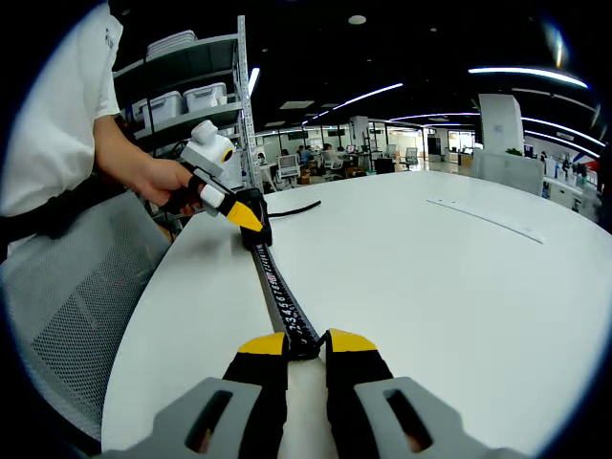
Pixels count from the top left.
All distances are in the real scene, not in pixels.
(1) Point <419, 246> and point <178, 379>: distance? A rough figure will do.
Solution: 29 centimetres
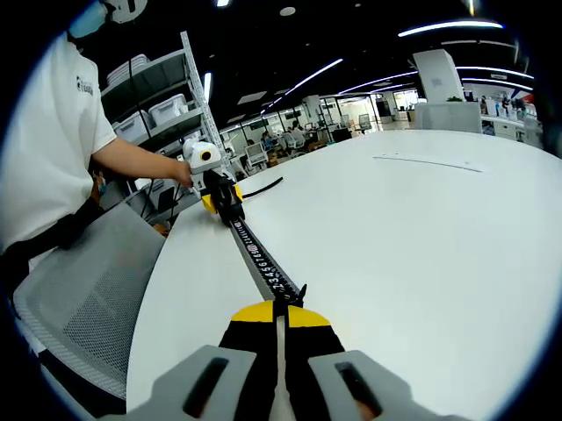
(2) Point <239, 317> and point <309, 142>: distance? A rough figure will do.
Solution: 500 centimetres
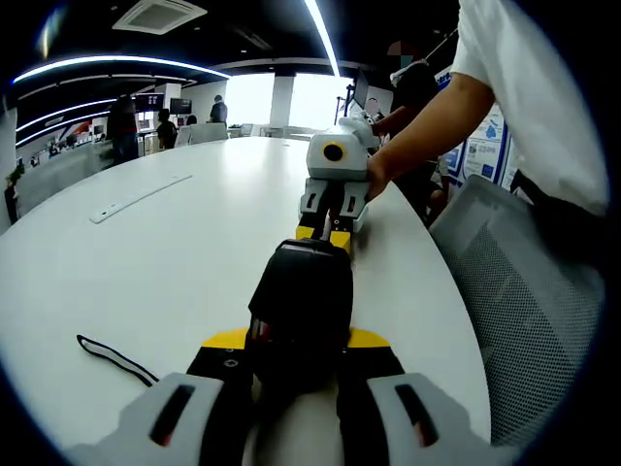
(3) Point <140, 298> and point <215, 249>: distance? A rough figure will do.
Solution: 11 centimetres
